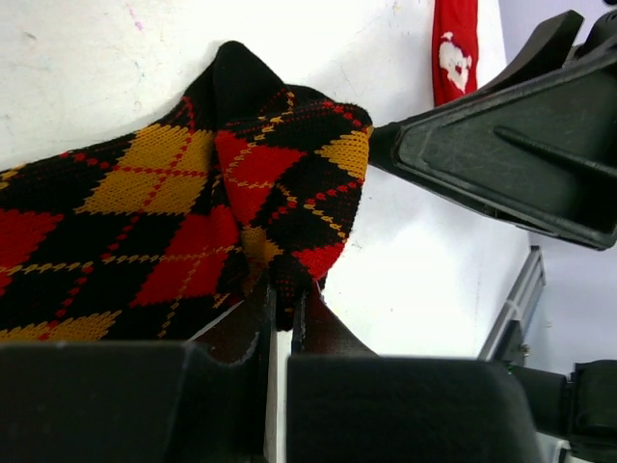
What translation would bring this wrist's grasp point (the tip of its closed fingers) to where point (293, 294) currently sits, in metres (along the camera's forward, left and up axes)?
(-0.033, -0.002, -0.001)

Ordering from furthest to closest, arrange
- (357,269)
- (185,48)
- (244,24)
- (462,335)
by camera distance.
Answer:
1. (462,335)
2. (357,269)
3. (244,24)
4. (185,48)

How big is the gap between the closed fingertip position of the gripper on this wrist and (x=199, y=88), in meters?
0.085

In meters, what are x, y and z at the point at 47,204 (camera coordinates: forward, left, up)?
(0.106, 0.074, 0.008)

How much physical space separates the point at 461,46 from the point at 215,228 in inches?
12.12

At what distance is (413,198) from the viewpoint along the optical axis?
292 millimetres

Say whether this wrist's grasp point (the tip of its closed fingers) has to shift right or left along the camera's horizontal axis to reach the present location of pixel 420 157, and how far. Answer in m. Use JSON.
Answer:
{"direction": "right", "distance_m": 0.045}

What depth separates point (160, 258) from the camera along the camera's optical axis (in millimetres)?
131

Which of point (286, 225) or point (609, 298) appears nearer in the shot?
point (286, 225)

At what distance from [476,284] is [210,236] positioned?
0.330 metres

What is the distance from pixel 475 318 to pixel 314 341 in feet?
1.172

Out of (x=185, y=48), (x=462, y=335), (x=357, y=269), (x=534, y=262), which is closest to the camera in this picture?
(x=185, y=48)

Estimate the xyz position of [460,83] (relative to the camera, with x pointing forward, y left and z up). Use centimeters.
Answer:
(34.1, -14.0, 13.7)

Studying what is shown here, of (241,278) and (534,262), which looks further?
(534,262)

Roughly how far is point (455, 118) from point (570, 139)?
4.3 centimetres

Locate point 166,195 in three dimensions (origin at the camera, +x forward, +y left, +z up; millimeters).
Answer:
(133, 50, 14)

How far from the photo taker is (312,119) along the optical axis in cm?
13.0

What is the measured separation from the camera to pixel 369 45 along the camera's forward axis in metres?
0.252

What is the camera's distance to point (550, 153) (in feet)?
0.427

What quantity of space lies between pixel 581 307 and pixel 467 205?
0.583m

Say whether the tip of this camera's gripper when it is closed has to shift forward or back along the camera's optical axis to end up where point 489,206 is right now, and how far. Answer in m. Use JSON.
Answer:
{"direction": "forward", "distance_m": 0.029}

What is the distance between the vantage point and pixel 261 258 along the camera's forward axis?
0.140 meters

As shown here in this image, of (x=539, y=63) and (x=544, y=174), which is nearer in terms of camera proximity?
(x=544, y=174)

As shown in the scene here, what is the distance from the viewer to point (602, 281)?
0.577 m

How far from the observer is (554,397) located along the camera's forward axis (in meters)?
0.364

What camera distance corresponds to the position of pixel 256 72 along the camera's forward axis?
0.546 feet

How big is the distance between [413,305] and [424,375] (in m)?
0.268
